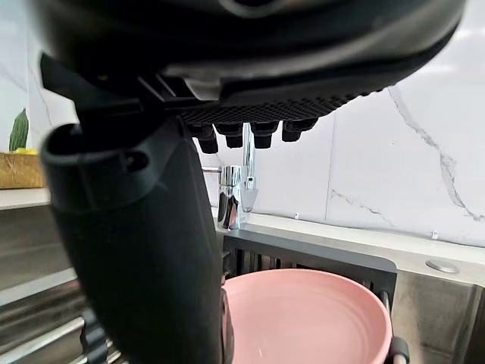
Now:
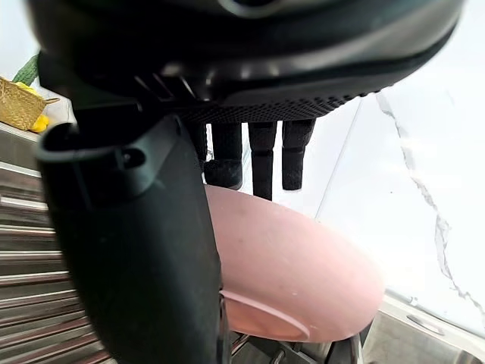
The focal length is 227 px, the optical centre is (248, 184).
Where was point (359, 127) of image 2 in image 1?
hidden
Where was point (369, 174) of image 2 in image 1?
[367, 132]
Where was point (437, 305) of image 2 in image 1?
[456, 232]
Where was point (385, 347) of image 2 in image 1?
[411, 296]
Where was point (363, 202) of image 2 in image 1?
[368, 160]
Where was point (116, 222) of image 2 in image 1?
on the gripper
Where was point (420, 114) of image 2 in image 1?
hidden
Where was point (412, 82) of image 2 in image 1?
hidden
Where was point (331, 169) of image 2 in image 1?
[330, 138]
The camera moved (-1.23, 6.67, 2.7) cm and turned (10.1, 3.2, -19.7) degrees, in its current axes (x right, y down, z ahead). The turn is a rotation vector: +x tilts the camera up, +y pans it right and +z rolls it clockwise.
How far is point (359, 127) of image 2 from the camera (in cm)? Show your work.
Match in image 1: hidden, so can't triangulate
Estimated depth ≈ 39.3 cm
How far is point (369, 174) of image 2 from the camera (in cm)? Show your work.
Match in image 1: (367, 132)
Lens distortion: small
Corrected for the turn = (367, 132) rotated by (-10.1, -3.2, 19.7) degrees = (354, 212)
Parallax in y = 212 - 174 = 38 px
Pixels from centre = 212 - 184 = 28 px
Depth = (focal length · move down - pixels from centre · move ahead) / parallax = (227 · 6.67 - 28 · 2.7) / 38 = (1514.09 - 75.6) / 38 = 1438.49 / 38 = 37.9 cm
